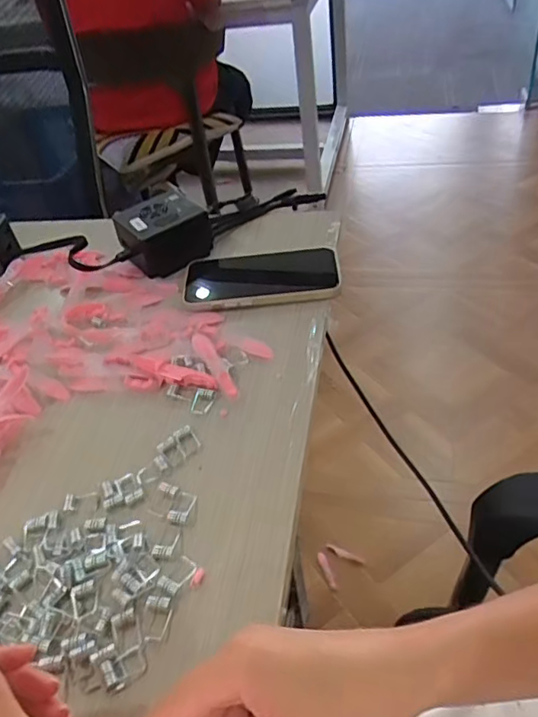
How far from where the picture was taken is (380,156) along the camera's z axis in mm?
2226

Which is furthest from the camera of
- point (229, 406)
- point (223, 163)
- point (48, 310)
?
point (223, 163)

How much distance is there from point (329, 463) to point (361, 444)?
3.27 inches

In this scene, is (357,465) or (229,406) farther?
(357,465)

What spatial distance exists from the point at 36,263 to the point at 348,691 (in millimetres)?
507

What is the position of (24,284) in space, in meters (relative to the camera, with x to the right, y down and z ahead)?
(-0.247, -0.075, 0.579)

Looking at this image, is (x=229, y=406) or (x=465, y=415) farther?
(x=465, y=415)

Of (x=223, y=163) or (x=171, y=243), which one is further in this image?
(x=223, y=163)

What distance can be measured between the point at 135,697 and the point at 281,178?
1.975 metres

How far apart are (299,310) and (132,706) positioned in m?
0.318

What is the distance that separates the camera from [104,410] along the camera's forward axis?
1.453 feet

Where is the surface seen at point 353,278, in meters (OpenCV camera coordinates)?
(0.251, -0.238, 1.714)

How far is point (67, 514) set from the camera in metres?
0.380

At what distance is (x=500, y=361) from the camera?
1.409 metres

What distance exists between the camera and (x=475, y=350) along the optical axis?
143.4 cm

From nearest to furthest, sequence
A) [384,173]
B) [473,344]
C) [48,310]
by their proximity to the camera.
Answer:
[48,310] < [473,344] < [384,173]

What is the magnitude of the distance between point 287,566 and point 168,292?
11.22 inches

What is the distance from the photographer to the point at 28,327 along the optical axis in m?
0.521

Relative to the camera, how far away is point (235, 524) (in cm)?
36.3

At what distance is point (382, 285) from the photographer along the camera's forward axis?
5.621ft

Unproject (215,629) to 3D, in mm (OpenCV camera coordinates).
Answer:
(-30, 151, 319)

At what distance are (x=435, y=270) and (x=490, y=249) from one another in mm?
206

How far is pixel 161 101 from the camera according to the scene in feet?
4.598
